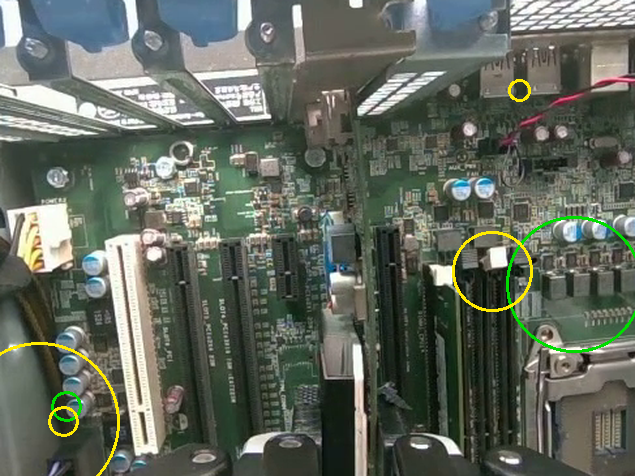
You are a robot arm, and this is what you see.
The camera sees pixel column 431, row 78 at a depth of 0.118 m.
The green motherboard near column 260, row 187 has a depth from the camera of 0.204 m.
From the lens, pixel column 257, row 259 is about 0.207 m away.
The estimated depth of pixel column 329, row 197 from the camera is 0.206 m.
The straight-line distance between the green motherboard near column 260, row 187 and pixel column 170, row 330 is 0.069 m.
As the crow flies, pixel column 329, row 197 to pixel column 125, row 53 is 0.120 m.
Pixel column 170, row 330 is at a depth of 0.208 m.
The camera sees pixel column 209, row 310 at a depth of 0.208 m.
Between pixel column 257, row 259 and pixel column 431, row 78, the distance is 0.112 m.
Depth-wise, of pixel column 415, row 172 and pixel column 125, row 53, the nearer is pixel column 125, row 53.
